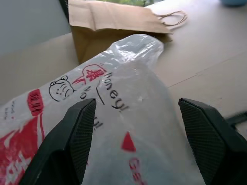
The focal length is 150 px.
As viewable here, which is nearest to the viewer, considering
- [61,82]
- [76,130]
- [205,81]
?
[76,130]

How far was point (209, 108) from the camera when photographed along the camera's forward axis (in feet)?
0.255

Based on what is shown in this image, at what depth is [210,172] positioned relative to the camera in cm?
6.6

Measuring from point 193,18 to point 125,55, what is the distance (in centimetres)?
35.6

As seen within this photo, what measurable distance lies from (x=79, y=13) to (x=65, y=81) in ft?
0.810

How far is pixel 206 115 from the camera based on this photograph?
0.072 meters

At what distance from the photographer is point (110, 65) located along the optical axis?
0.185m

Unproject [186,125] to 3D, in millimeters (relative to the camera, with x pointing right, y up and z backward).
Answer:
(39, -20, -95)

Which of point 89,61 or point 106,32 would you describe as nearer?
point 89,61

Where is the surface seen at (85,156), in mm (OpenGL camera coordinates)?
(-19, -31, -75)

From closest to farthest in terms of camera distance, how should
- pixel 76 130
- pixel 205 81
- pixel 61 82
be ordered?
pixel 76 130 < pixel 61 82 < pixel 205 81

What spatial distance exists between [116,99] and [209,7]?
19.84 inches

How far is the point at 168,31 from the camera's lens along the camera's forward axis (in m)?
0.392

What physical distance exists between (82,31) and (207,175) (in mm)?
335

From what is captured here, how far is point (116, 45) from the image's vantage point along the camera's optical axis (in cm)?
22.4

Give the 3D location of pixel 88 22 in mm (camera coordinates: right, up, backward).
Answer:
(-77, 161, -340)

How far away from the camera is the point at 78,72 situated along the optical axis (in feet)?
0.642

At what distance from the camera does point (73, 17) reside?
0.338 m

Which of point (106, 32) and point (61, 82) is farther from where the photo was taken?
point (106, 32)

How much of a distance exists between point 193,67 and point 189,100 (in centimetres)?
25.3

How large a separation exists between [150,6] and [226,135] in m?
0.575

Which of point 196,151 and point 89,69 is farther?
point 89,69

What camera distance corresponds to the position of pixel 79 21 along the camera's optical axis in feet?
1.084
